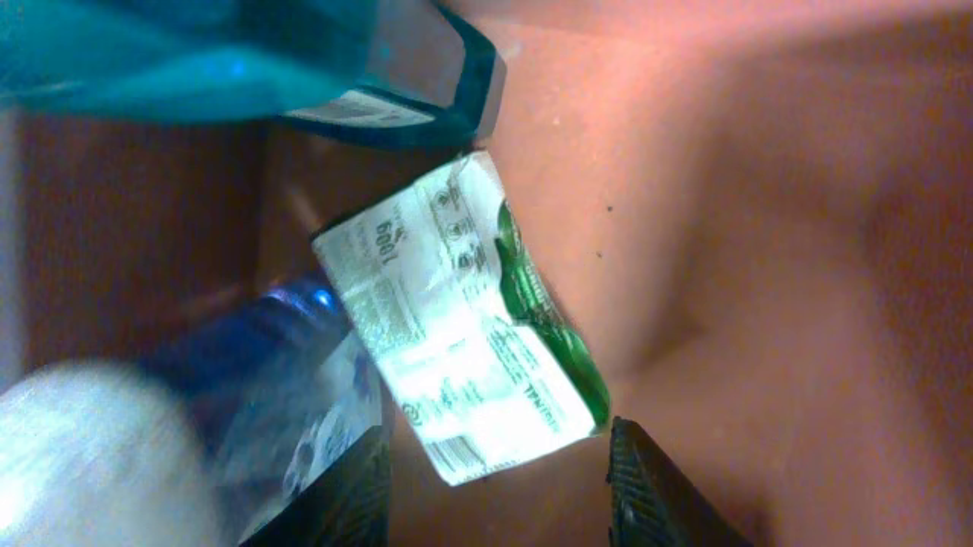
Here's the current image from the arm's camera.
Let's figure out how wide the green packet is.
0.052 m

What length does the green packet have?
0.081 m

